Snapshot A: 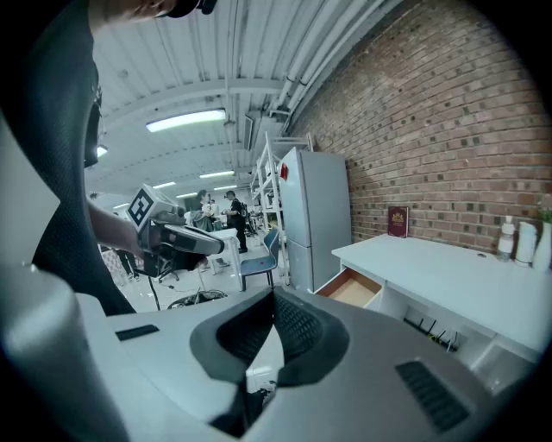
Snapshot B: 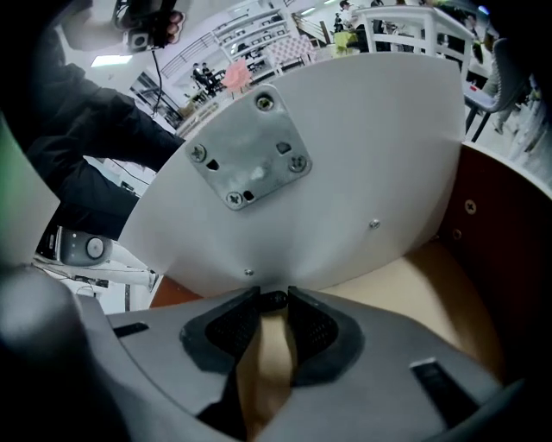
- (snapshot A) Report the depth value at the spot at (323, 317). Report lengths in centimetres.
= 6
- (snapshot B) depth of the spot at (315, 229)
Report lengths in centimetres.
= 7
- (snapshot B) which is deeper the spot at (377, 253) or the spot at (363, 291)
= spot at (363, 291)
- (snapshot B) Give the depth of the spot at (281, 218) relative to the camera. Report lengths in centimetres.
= 7
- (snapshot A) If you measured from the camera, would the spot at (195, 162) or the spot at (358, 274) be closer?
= spot at (358, 274)
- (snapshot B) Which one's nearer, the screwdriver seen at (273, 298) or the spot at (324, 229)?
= spot at (324, 229)
